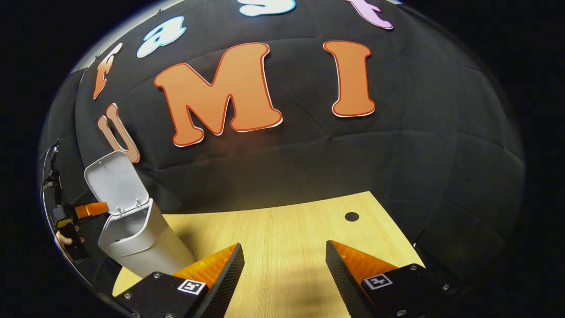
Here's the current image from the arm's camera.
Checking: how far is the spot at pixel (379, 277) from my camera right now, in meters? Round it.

Approximately 0.06 m.

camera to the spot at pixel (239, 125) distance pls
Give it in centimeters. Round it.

Approximately 43 cm.

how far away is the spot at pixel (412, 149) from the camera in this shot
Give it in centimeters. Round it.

Approximately 51 cm.

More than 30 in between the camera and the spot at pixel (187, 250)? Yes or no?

No.

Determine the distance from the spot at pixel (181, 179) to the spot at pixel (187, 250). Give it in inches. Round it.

Approximately 10 in.

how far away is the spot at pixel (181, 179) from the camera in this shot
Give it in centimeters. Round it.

Approximately 48 cm.

